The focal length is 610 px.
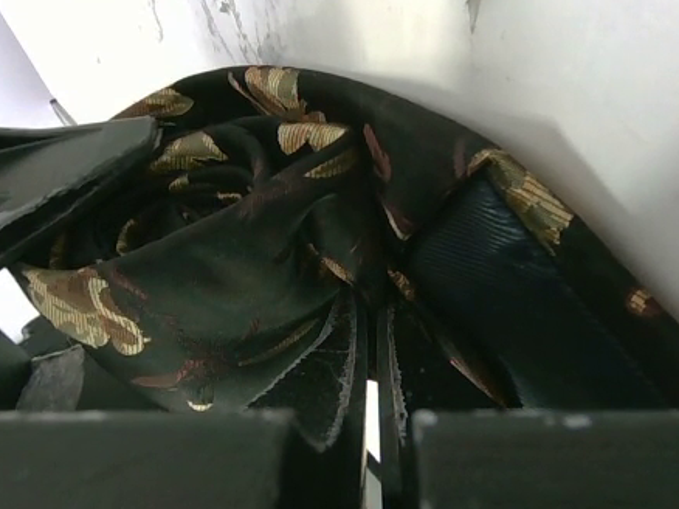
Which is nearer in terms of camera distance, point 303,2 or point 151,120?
point 303,2

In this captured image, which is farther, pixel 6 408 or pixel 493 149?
pixel 6 408

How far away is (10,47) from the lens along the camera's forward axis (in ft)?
2.07

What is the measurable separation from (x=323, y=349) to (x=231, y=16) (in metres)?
0.08

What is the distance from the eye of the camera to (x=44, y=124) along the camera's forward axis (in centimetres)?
70.1

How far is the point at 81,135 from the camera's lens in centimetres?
14.4

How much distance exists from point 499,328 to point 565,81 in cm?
4.7

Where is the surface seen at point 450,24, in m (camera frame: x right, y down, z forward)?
(0.015, -0.031, 0.080)

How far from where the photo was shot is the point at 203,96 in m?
0.14

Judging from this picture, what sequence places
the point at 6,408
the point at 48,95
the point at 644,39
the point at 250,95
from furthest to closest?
the point at 48,95
the point at 6,408
the point at 250,95
the point at 644,39

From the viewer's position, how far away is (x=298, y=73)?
118 millimetres

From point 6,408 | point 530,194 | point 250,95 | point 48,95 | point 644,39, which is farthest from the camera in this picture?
point 48,95

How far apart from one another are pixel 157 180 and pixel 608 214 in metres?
0.10

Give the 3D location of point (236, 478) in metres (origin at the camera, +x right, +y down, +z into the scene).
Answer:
(-0.005, 0.012, 0.033)

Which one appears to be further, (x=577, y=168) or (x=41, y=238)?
(x=41, y=238)

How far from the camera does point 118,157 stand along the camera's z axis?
0.444 feet

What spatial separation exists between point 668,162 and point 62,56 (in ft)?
1.37

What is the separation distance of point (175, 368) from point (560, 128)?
0.315ft

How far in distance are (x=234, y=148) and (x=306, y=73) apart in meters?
0.03

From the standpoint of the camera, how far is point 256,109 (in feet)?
0.45

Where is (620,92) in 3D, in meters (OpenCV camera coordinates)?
(0.031, -0.018, 0.064)

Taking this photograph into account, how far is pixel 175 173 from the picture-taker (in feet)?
0.46

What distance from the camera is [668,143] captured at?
0.206ft
